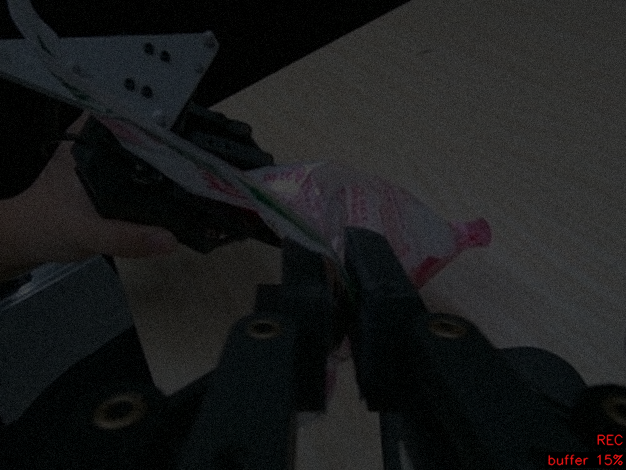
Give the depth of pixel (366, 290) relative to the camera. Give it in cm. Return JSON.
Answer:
{"answer_cm": 7.9}
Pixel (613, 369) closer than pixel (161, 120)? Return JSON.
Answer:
{"answer": false}
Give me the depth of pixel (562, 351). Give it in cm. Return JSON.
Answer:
{"answer_cm": 23.9}
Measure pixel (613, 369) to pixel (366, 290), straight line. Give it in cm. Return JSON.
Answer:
{"answer_cm": 21.8}
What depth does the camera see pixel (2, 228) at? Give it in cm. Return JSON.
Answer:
{"answer_cm": 25.5}
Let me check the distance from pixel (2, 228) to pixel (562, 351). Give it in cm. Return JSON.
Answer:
{"answer_cm": 33.8}
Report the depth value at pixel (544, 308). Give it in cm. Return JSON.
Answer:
{"answer_cm": 25.7}
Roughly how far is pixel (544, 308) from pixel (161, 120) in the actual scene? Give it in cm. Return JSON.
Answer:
{"answer_cm": 23.5}
